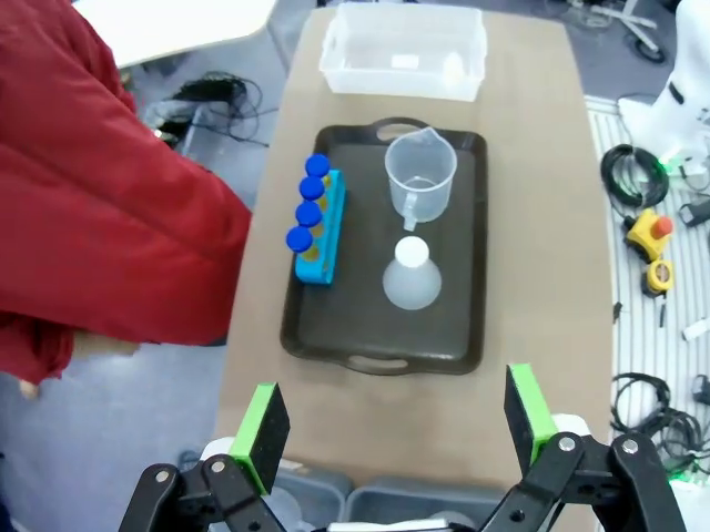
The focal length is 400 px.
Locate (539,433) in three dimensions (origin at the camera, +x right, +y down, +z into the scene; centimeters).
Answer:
(4.9, 4.4, 9.5)

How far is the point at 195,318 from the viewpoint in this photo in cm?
73.3

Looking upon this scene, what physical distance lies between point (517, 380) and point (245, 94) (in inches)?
85.25

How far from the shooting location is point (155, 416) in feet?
4.948

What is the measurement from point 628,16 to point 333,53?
241.8cm

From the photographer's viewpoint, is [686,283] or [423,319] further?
[686,283]

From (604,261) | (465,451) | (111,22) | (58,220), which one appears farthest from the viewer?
(111,22)

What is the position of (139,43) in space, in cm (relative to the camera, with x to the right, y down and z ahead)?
(-62.7, -65.9, 90.7)

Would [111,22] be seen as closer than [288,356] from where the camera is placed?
No

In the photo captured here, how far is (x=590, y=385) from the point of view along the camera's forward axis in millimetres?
513

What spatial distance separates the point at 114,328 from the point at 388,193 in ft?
1.665

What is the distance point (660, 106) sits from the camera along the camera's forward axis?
62.8cm

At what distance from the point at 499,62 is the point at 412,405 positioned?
26.01 inches

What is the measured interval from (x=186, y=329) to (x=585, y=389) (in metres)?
0.706

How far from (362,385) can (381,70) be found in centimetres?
51.5

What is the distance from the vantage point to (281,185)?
67.4cm

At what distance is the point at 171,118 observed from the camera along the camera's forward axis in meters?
1.845

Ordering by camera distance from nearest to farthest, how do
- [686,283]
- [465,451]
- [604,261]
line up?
[465,451]
[604,261]
[686,283]

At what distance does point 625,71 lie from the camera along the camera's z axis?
170.0 centimetres

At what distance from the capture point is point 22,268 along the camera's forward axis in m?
0.371

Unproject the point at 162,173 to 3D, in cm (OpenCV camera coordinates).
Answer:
(-28.8, -14.7, 53.7)

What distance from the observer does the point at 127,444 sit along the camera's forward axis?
148.6 cm

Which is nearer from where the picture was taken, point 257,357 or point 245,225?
point 257,357
